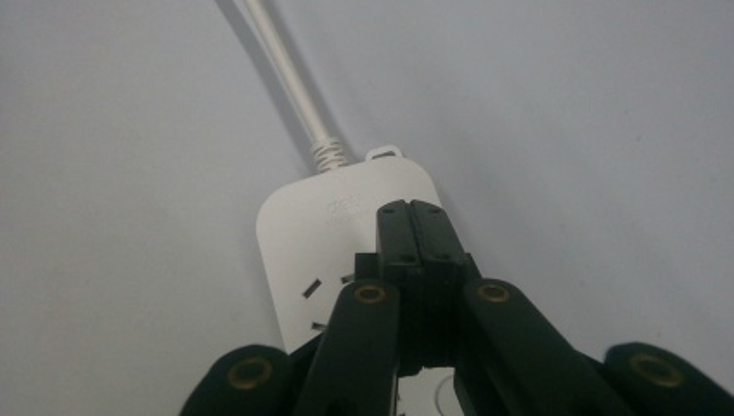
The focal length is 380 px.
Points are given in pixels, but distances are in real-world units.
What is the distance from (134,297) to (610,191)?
0.21m

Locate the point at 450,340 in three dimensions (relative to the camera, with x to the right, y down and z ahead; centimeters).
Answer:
(1.8, 2.7, 7.8)

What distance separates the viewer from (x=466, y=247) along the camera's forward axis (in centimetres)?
16.1

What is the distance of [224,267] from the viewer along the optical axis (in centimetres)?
15.8

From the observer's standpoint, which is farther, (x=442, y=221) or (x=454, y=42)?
(x=454, y=42)

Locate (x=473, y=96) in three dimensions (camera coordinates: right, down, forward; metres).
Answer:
(0.051, -0.053, 0.175)

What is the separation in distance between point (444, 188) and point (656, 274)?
0.10 metres

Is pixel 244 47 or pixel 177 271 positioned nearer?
pixel 177 271

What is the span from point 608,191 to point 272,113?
0.510 ft

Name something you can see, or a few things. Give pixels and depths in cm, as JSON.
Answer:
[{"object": "white power strip", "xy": [336, 234], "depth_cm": 12.9}]

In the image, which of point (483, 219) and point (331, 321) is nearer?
point (331, 321)

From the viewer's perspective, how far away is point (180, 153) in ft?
0.55

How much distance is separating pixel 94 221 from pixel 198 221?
45mm

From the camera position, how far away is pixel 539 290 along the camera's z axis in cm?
15.8

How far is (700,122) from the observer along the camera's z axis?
17.4 centimetres

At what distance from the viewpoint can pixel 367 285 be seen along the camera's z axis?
0.248 ft

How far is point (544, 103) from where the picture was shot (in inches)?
6.89

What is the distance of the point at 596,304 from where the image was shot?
0.514 ft
